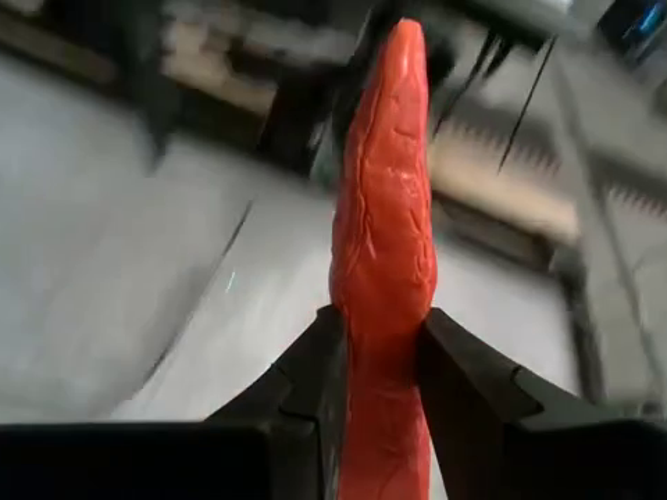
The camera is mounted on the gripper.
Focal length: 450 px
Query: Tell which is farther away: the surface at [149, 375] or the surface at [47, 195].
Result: Of the surface at [149, 375] and the surface at [47, 195], the more distant from the viewpoint is the surface at [47, 195].
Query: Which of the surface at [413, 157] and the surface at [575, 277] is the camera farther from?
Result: Of the surface at [413, 157] and the surface at [575, 277], the one sitting further away is the surface at [575, 277].
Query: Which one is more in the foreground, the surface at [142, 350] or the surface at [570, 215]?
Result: Depth-wise, of the surface at [142, 350] and the surface at [570, 215], the nearer is the surface at [142, 350].
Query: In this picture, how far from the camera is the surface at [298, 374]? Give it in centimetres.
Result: The range from the camera to the surface at [298, 374] is 7.1 cm.
